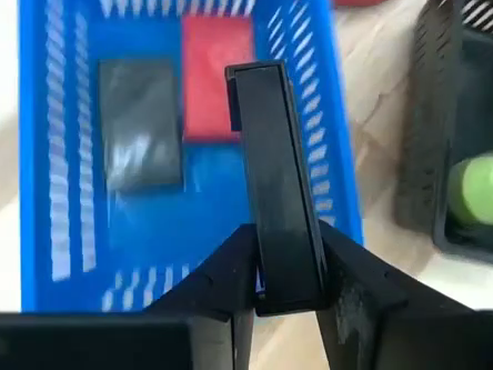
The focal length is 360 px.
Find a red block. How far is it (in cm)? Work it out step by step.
Pixel: (204, 76)
Edges: (218, 17), (218, 142)
Span in pixels = 142 − 17 = 125 px
Actual span ≈ 6.3 cm
Distance = focal length × actual span ÷ span in pixels = 360 × 6.3 ÷ 125 = 18.1 cm
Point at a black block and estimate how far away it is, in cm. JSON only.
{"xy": [275, 181], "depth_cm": 8.5}
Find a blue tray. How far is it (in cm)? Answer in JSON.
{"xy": [71, 137], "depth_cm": 14.4}
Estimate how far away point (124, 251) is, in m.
0.17
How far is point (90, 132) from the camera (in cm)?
16.4
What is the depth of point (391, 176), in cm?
19.9
